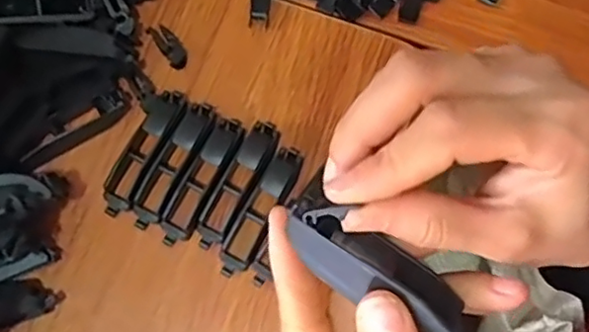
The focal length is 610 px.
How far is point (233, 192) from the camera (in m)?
0.337
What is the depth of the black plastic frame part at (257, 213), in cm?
34.3
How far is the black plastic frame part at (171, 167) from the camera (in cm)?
34.7
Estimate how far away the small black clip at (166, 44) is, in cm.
36.9
